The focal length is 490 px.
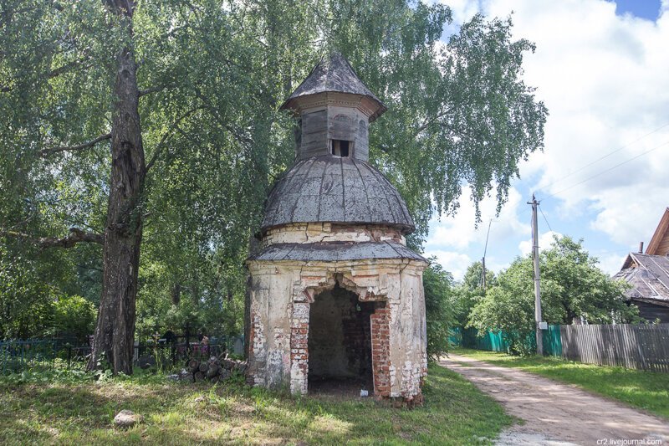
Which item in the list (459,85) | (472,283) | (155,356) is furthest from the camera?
(472,283)

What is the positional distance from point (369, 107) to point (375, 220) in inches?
165

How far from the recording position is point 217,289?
17.7 m

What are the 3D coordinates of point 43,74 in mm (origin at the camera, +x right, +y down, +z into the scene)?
(-5188, -2658, 8688)

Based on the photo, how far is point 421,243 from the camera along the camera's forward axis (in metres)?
17.0

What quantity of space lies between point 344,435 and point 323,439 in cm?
41

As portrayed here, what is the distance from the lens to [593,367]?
17516mm

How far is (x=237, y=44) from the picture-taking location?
1046 centimetres

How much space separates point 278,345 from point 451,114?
35.7 feet

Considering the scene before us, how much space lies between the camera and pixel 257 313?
10133mm

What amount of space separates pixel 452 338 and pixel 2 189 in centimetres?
3213

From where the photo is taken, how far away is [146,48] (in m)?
9.78

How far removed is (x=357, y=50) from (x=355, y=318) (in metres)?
8.40

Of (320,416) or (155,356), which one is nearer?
(320,416)

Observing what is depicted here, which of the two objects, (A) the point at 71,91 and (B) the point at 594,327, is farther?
(B) the point at 594,327

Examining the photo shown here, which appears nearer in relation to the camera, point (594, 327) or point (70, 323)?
point (70, 323)

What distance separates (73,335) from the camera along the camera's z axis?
14633 millimetres

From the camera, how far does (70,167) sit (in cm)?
1210

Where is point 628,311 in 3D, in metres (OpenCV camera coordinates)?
(12.67, 3.82, 20.97)

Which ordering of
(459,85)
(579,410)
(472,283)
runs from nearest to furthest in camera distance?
(579,410) → (459,85) → (472,283)

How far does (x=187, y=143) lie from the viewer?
11453 millimetres

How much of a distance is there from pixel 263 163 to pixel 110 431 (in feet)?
20.1

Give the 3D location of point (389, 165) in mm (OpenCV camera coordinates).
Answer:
(2070, -2181, 18391)
